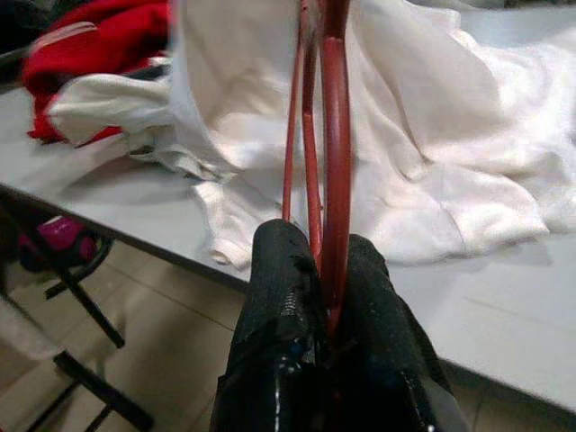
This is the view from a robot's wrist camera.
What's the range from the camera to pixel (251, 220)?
Somewhere near 27.1 cm.
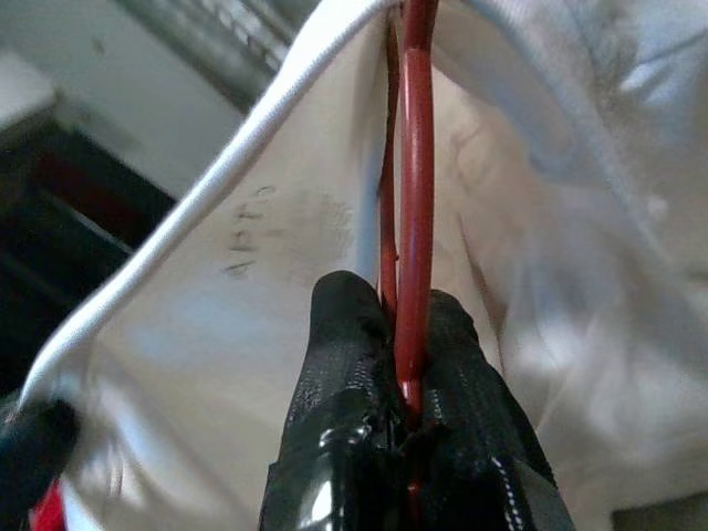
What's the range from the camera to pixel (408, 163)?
Somewhere near 6.7 cm.
